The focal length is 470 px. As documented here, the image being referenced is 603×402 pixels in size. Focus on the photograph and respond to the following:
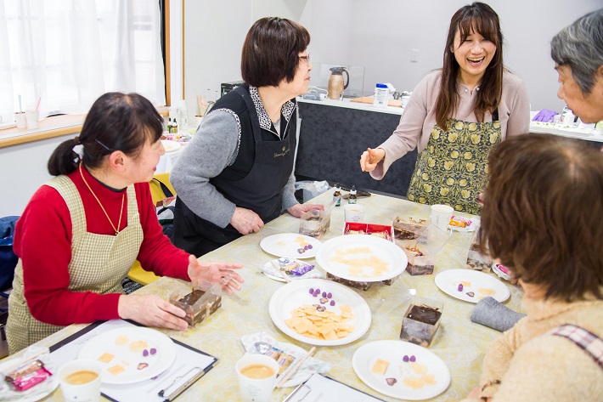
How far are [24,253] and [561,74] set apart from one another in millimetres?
1517

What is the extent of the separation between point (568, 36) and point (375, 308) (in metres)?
0.89

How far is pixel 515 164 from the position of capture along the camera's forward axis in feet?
2.73

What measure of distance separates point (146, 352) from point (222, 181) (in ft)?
2.85

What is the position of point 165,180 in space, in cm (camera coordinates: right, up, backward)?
(-68, 10, -235)

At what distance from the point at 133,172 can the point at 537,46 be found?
614 cm

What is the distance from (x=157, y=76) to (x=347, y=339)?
137 inches

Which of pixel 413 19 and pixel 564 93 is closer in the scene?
pixel 564 93

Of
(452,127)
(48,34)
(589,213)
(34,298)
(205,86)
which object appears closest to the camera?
(589,213)

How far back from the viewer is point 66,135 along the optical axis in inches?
130

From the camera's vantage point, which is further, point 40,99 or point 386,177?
point 386,177

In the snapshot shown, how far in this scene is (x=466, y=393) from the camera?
1.09 meters

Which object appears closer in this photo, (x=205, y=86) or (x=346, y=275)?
(x=346, y=275)

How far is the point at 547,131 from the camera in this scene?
3.98 metres

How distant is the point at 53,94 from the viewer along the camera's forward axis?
3.38 metres

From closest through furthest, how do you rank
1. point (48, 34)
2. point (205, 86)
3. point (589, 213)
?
point (589, 213)
point (48, 34)
point (205, 86)

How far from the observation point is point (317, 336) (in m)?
1.25

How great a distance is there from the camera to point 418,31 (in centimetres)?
661

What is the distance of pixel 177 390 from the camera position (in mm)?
1020

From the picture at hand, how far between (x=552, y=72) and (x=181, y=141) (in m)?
4.96

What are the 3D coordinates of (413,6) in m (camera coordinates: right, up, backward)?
(1.56, 2.71, -6.58)

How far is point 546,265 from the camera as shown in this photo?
82cm

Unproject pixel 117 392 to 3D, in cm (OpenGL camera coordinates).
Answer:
(-39, -41, -101)
